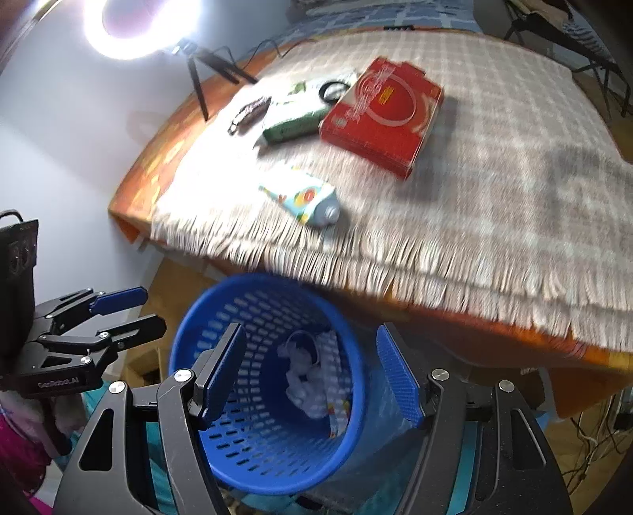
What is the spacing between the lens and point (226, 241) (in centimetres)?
22.1

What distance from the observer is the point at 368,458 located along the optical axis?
0.317 meters

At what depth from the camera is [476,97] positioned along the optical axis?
178 mm

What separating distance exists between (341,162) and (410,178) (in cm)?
6.4

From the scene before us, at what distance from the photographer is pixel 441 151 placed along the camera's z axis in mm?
169

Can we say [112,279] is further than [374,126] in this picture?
Yes

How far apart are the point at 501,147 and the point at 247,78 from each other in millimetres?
464

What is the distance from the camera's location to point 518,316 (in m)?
0.110

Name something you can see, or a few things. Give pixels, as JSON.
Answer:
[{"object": "bright lamp", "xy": [143, 20]}]

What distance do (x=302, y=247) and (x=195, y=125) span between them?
0.463m

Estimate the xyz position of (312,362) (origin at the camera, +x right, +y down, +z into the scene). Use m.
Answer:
(0.002, 0.179, 0.414)

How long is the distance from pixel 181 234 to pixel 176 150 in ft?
0.915

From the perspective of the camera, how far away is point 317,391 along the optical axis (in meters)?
0.380

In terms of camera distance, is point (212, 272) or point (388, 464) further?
point (212, 272)

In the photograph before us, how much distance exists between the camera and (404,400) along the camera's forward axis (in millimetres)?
74

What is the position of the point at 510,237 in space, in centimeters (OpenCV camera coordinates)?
(13.8, -1.8, 12.7)

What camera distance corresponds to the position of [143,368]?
0.562 m

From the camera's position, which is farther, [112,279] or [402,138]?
[112,279]
